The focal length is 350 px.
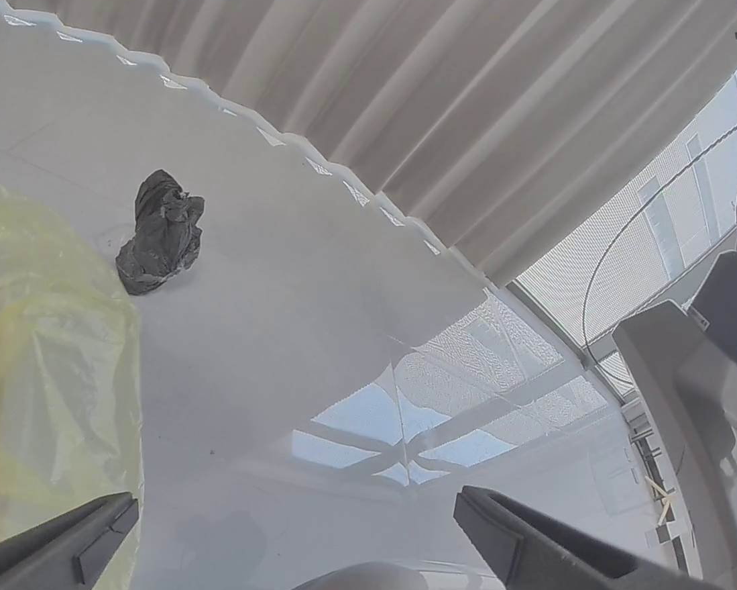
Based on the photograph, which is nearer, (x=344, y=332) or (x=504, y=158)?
(x=344, y=332)

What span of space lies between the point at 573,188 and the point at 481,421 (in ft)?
3.42

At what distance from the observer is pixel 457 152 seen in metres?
1.21

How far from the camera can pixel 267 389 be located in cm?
44.6

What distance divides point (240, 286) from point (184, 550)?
1.284 feet

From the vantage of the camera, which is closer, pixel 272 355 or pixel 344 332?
pixel 272 355

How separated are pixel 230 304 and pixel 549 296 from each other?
206.5 centimetres

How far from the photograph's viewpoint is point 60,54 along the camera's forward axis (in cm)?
59.9

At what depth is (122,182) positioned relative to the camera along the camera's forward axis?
0.49 meters

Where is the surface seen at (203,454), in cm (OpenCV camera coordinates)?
(-17.5, 17.5, 32.4)

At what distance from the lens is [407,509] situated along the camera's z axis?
48.5 centimetres

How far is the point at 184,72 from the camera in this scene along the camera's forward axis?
893 mm

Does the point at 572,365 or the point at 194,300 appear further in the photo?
the point at 572,365

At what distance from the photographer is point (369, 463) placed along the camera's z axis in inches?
19.32

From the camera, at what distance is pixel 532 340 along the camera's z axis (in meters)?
1.67

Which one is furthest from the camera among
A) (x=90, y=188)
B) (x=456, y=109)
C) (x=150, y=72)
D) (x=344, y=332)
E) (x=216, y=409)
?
(x=456, y=109)

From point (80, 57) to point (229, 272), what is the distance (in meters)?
0.86

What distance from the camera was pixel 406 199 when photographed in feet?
4.39

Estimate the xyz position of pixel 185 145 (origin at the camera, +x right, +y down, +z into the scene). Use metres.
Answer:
(-0.403, -0.357, 0.695)

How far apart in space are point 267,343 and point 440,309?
0.68 m

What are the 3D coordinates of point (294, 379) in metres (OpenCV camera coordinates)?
(-0.107, 0.124, 0.491)

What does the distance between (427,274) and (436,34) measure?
0.77 m

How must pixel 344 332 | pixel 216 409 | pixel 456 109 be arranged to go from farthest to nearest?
pixel 456 109
pixel 344 332
pixel 216 409
